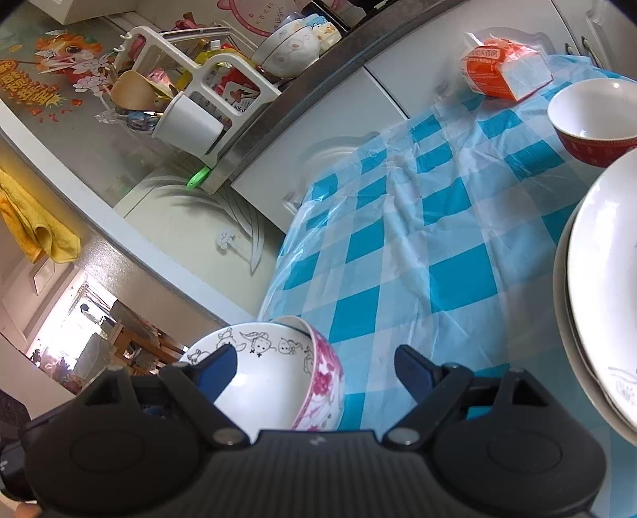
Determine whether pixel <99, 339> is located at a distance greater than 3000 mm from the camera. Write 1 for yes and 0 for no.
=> 0
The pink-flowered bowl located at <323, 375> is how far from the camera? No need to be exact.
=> 175 mm
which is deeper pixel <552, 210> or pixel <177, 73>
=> Pixel <177, 73>
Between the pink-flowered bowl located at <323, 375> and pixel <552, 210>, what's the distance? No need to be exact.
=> 208 mm
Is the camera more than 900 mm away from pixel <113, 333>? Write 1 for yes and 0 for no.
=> 1
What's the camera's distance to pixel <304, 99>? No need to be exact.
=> 443 mm
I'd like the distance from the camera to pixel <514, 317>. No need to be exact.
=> 156 mm
